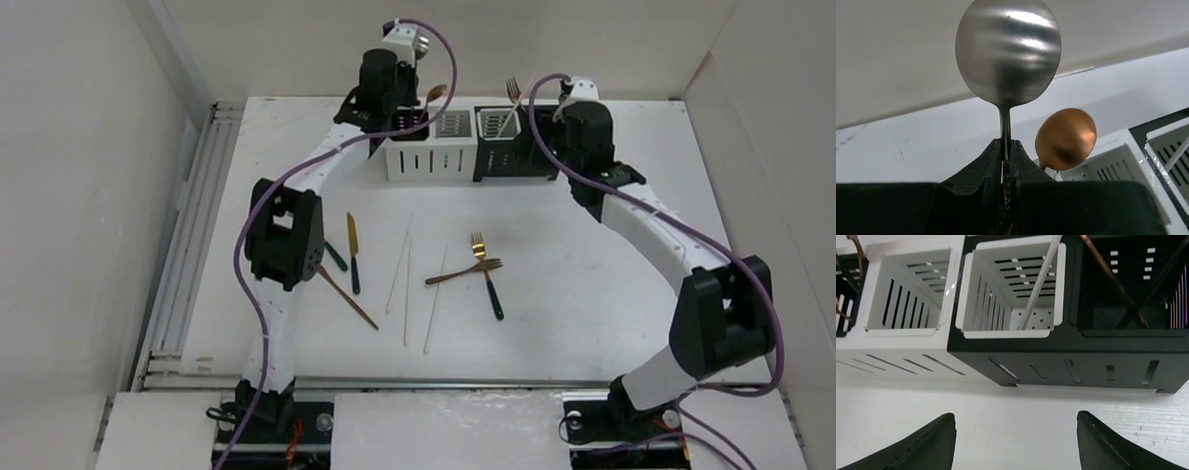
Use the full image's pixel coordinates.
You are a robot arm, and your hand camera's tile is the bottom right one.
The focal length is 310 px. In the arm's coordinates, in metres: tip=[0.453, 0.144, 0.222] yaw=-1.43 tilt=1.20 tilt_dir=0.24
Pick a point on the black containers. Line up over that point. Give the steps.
Black containers: pixel (1088, 356)
Spot straight below the gripper: (1072, 451)
Error right in the image ≈ 0.032 m
Error up in the image ≈ 0.055 m
Image right, in the arm's axes = (cos(yaw), sin(yaw)) = (cos(-1.43), sin(-1.43)) = (0.140, -0.990)
Image up, in the arm's axes = (-sin(yaw), cos(yaw)) = (0.990, 0.140)
Move = error right × image right + error up × image up = 0.032 × (0.140, -0.990) + 0.055 × (0.990, 0.140) = (0.059, -0.024) m
Target = tip + move = (0.453, 0.144) + (0.059, -0.024) = (0.512, 0.120) m
Distance to move = √(0.059² + (-0.024)²) = 0.064 m
Lined up already (within 0.02 m)? 0.064 ≥ 0.02, so no
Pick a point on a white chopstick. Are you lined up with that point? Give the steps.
White chopstick: pixel (1047, 262)
Spot straight below the gripper: (1072, 451)
Error right in the image ≈ 0.006 m, ignoring height (the point only appears left of the landing spot because of the viewpoint)
Error up in the image ≈ 0.135 m
Image right, in the arm's axes = (cos(yaw), sin(yaw)) = (cos(-1.43), sin(-1.43)) = (0.140, -0.990)
Image up, in the arm's axes = (-sin(yaw), cos(yaw)) = (0.990, 0.140)
Move = error right × image right + error up × image up = 0.006 × (0.140, -0.990) + 0.135 × (0.990, 0.140) = (0.134, 0.013) m
Target = tip + move = (0.453, 0.144) + (0.134, 0.013) = (0.587, 0.157) m
Distance to move = √(0.134² + 0.013²) = 0.135 m
Lined up (within 0.02 m)? 0.135 ≥ 0.02, so no
